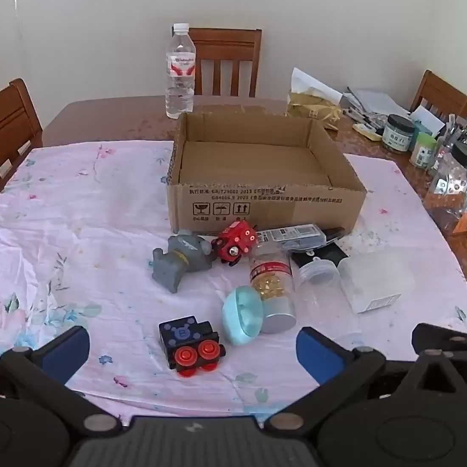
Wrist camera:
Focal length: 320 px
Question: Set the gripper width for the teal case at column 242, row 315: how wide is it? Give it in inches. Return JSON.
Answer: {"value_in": 1.6}

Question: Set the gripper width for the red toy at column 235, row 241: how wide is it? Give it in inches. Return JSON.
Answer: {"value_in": 2.0}

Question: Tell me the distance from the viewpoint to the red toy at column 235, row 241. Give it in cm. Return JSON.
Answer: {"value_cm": 34.2}

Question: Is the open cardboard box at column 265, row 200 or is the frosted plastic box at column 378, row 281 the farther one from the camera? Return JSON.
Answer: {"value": "open cardboard box"}

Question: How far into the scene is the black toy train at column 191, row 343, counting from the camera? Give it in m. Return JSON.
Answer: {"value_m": 0.278}

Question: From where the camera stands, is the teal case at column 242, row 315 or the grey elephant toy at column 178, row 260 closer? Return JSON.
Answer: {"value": "teal case"}

